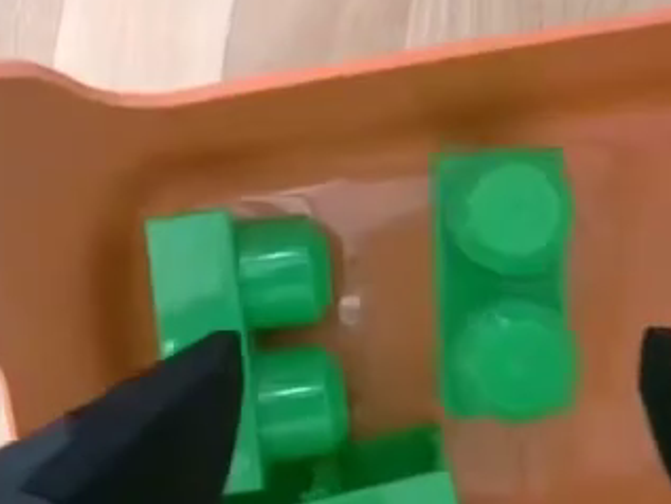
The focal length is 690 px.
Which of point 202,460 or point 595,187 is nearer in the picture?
point 202,460

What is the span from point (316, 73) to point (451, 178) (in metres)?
0.040

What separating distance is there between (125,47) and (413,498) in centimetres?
13.6

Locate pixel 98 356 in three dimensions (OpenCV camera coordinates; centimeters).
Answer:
(-5.5, 2.5, 16.5)

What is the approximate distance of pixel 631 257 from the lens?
17.0cm

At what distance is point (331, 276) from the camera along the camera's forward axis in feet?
0.585

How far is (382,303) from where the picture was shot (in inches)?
6.98

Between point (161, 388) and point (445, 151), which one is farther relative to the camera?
point (445, 151)

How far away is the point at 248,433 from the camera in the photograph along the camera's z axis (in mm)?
150

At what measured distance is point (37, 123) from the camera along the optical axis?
124mm

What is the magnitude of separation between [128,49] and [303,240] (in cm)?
7.7

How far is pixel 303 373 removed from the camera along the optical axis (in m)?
0.157

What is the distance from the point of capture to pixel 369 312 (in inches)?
6.99

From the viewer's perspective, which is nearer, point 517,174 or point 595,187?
point 517,174

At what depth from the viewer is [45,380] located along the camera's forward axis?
0.146 m

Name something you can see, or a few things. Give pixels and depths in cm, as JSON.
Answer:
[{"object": "orange tray", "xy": [17, 140], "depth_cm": 12.5}]

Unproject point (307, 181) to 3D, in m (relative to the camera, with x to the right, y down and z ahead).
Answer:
(-0.007, -0.018, 0.176)

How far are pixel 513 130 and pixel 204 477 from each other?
0.388 ft
